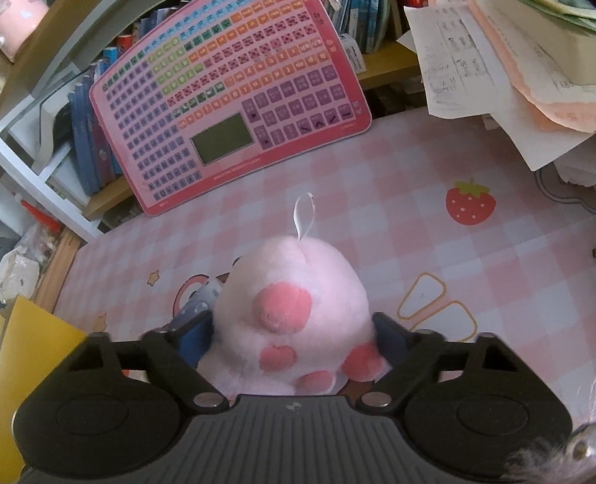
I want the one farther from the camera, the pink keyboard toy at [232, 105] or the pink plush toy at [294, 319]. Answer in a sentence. Checking the pink keyboard toy at [232, 105] against the pink plush toy at [294, 319], the farther from the camera turns out to be the pink keyboard toy.
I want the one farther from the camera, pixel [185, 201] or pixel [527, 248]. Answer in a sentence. Checking pixel [185, 201] against pixel [527, 248], the farther from the camera turns out to be pixel [185, 201].
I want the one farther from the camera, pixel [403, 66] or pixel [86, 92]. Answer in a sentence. Checking pixel [403, 66] against pixel [86, 92], the farther from the camera turns out to be pixel [86, 92].
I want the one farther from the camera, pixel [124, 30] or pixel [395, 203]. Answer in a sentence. Checking pixel [124, 30] against pixel [395, 203], the farther from the camera turns out to be pixel [124, 30].
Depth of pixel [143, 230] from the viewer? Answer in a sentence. From where the picture was taken, pixel [143, 230] is about 35.8 cm away.
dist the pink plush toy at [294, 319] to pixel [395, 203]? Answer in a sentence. Between the pink plush toy at [294, 319] and pixel [395, 203], the distance is 14.2 cm.
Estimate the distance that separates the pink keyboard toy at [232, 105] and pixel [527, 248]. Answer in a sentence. The estimated distance from pixel [527, 248] to the pink keyboard toy at [232, 105] is 29.0 cm.
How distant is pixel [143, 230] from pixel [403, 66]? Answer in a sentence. The real-world distance between pixel [403, 66] and pixel [143, 230] is approximately 38.4 cm.
